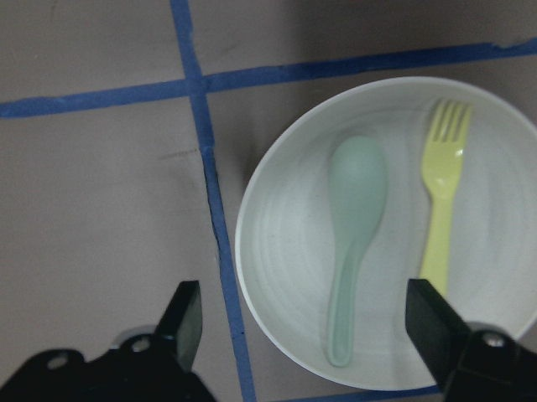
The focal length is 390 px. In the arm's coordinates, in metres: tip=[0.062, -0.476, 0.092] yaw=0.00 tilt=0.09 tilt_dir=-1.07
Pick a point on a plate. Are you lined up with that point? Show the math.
Plate: pixel (285, 251)
Where the gripper would land: (290, 219)
Offset right in the picture: about -0.003 m
Offset up in the picture: about -0.022 m
Picture right, in the arm's axes = (cos(yaw), sin(yaw)) = (cos(0.00), sin(0.00)) = (1.000, 0.000)
Picture up, in the arm's axes = (-sin(yaw), cos(yaw)) = (0.000, 1.000)
Move = offset right * picture right + offset up * picture up = -0.003 * (1.000, 0.000) + (-0.022) * (0.000, 1.000) = (-0.003, -0.022) m
Target = tip + move = (0.062, -0.476) + (-0.003, -0.022) = (0.059, -0.498) m
Distance to move = sqrt((-0.003)^2 + (-0.022)^2) = 0.022 m
Lined up (within 0.02 m)? 0.022 >= 0.02, so no
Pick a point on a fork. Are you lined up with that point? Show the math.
Fork: pixel (440, 208)
Where the gripper would land: (290, 219)
Offset right in the picture: about 0.091 m
Offset up in the picture: about 0.007 m
Picture right, in the arm's axes = (cos(yaw), sin(yaw)) = (cos(0.00), sin(0.00)) = (1.000, 0.000)
Picture up, in the arm's axes = (-sin(yaw), cos(yaw)) = (0.000, 1.000)
Move = offset right * picture right + offset up * picture up = 0.091 * (1.000, 0.000) + 0.007 * (0.000, 1.000) = (0.091, 0.007) m
Target = tip + move = (0.062, -0.476) + (0.091, 0.007) = (0.153, -0.469) m
Distance to move = sqrt(0.091^2 + 0.007^2) = 0.091 m
Lined up (within 0.02 m)? 0.091 >= 0.02, so no
